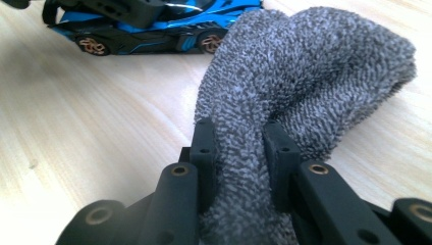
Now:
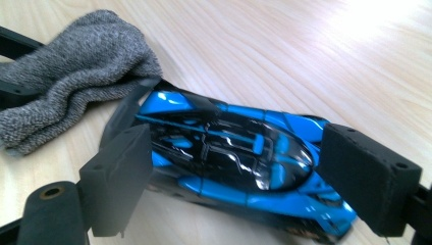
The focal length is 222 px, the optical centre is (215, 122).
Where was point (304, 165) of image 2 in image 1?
out of view
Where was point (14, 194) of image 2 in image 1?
out of view
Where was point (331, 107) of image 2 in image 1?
out of view
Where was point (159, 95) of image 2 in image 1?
out of view
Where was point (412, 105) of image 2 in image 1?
out of view
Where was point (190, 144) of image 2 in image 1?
out of view
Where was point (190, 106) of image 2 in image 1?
out of view
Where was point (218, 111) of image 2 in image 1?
out of view
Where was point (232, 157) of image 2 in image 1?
out of view
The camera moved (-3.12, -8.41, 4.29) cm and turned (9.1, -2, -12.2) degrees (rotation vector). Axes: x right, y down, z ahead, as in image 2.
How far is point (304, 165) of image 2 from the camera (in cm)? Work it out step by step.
In image 1: out of view, so can't triangulate
Depth ≈ 12.1 cm
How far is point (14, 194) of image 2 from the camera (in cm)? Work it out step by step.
In image 1: out of view, so can't triangulate
Depth ≈ 14.4 cm
